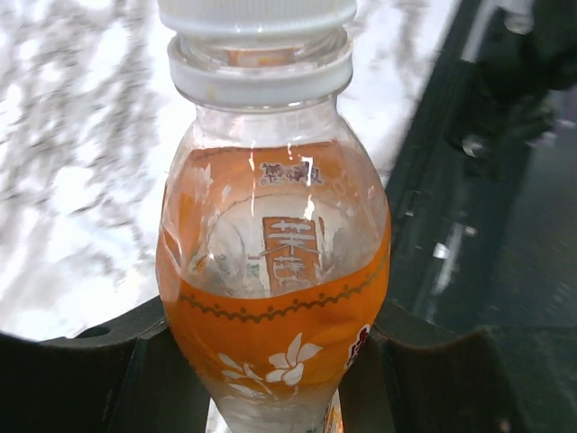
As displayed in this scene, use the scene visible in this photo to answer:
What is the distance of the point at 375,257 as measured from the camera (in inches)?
2.90

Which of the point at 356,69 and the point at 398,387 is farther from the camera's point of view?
the point at 356,69

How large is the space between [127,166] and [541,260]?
46.4 centimetres

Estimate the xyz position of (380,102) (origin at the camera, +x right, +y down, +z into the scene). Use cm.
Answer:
(9.7, -12.9, 38.3)

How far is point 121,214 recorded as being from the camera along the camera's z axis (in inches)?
11.91

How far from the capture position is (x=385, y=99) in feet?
1.26

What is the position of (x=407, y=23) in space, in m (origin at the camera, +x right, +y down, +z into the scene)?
(0.135, -0.227, 0.404)

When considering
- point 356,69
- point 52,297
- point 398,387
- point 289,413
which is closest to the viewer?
point 398,387

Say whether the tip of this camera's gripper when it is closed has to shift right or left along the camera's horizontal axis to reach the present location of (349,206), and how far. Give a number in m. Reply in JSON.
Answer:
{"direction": "right", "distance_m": 0.018}

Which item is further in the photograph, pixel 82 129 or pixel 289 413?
pixel 82 129

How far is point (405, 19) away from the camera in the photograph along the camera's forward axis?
0.40 m

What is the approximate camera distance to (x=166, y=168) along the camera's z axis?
1.039 feet

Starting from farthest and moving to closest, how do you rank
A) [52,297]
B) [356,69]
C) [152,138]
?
[356,69] > [152,138] > [52,297]

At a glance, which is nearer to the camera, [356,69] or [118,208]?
[118,208]

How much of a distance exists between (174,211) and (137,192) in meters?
0.26

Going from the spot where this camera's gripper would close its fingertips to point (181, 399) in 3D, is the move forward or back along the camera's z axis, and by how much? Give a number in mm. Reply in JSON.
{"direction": "back", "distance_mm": 64}

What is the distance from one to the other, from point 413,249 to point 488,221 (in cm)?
10.2

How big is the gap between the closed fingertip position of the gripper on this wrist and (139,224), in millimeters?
201

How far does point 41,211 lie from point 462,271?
40.8 centimetres

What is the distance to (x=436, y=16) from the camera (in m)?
0.42

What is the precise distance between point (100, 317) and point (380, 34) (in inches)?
15.78

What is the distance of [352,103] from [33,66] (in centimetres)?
29.4

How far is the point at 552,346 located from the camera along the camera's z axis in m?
0.03

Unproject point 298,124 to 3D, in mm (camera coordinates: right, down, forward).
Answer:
(2, -19, 70)

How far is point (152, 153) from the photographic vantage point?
1.032ft

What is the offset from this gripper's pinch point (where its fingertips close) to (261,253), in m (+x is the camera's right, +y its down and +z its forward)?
(0.001, -0.013, -0.084)

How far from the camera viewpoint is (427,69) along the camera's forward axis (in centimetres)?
40.4
